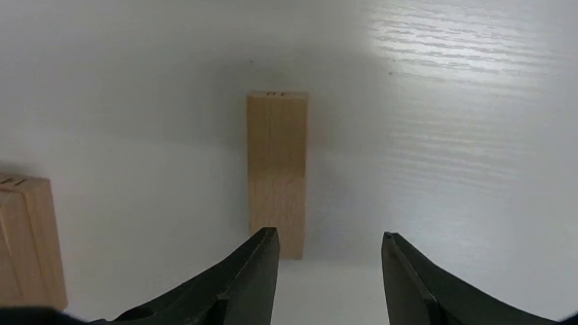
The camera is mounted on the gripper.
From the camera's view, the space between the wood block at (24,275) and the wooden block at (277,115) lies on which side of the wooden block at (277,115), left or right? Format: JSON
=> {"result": "left"}
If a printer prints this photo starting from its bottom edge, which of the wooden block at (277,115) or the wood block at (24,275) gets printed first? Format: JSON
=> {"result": "the wood block"}
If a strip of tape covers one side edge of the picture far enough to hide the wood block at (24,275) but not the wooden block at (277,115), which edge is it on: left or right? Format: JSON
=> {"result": "left"}
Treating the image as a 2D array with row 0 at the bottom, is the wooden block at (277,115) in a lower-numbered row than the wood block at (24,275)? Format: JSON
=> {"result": "no"}
